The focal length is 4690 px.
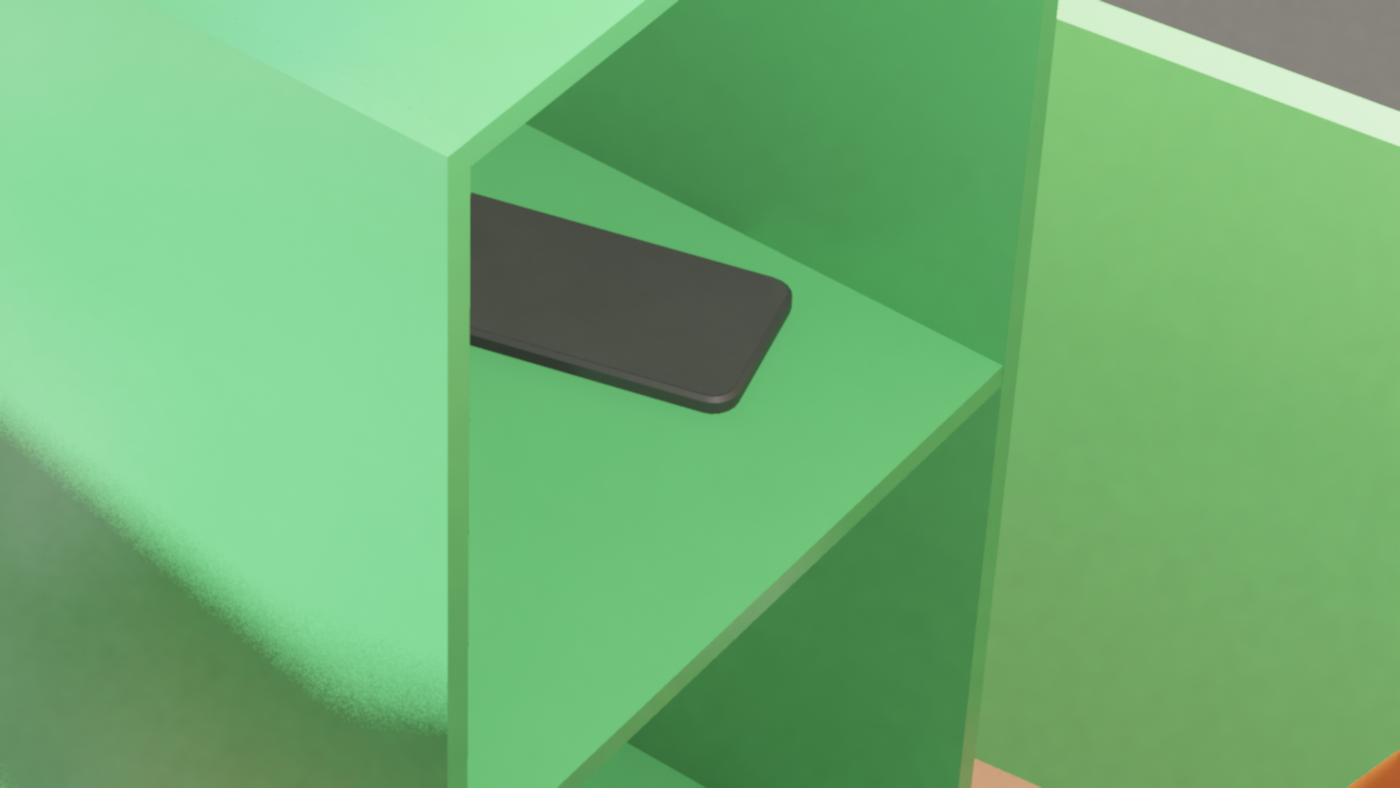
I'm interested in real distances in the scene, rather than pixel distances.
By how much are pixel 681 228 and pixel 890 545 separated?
0.467ft

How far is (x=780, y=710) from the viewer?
1.789m

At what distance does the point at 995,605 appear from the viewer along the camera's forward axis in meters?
2.158

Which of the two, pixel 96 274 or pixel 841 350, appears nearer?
pixel 96 274

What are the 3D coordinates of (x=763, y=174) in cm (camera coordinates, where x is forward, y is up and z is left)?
(162.6, 7.6, -2.2)

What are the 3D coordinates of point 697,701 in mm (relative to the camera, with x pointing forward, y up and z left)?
(1819, -119, 1)

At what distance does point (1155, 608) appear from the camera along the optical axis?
2.105 meters

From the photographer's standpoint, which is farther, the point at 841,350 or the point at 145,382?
the point at 841,350

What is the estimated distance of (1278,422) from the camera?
199.9 centimetres

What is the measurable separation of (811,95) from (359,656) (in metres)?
0.309

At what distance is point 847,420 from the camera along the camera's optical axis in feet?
5.188

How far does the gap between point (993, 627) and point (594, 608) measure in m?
0.679

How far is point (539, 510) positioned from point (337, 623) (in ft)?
0.585

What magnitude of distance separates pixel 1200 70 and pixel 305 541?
65.4cm

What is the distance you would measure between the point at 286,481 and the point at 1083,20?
66.4cm

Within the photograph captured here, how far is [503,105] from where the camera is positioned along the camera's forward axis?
4.074 ft

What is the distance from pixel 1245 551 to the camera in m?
2.055

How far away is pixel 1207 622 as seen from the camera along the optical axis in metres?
2.093

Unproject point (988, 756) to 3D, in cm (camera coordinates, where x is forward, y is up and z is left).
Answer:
(222.3, -17.2, -13.7)

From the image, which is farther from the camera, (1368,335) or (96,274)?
(1368,335)

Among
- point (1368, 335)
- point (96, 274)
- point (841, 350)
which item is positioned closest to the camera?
point (96, 274)

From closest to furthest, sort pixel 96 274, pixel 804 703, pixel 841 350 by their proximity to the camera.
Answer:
pixel 96 274 < pixel 841 350 < pixel 804 703

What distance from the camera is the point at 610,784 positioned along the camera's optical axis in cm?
184.6
